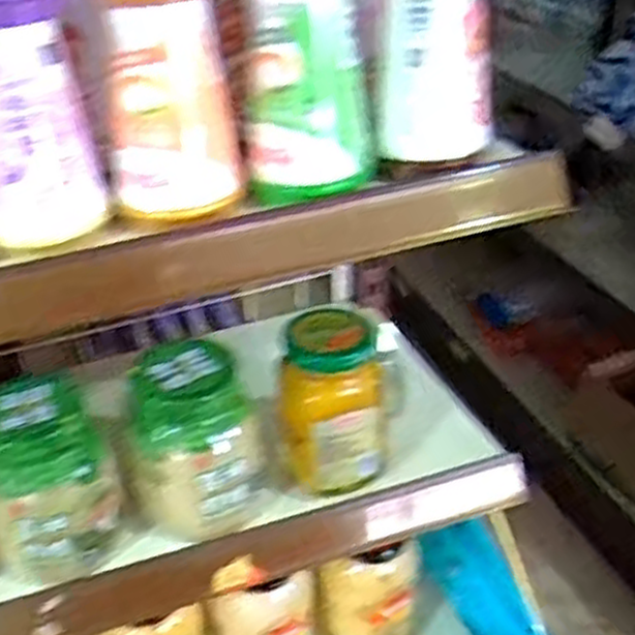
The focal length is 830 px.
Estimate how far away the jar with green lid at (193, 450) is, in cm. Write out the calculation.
Opposite edges: (193, 338), (193, 540)
Actual size: about 16.1 cm
Size in the image = 540 - 338 = 202 px
Distance from the camera = focal length * actual size / size in the image = 830 * 16.1 / 202 = 66.2 cm
